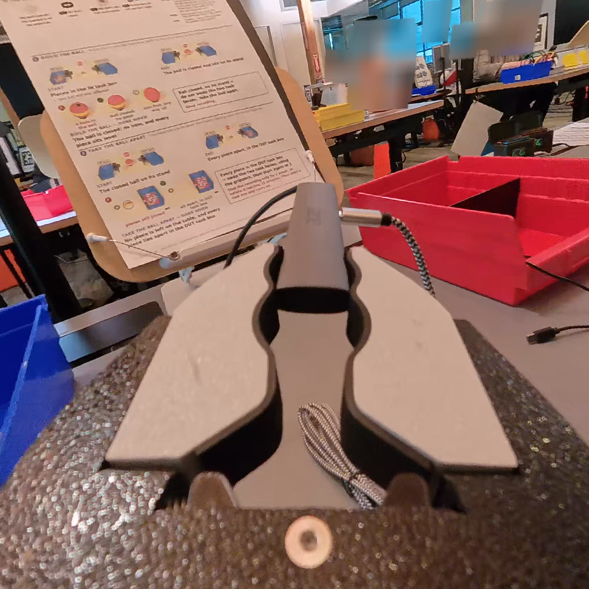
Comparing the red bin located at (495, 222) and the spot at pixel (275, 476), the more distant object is the red bin located at (495, 222).
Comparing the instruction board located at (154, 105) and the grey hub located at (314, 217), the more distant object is the instruction board.
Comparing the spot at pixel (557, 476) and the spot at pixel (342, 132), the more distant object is the spot at pixel (342, 132).
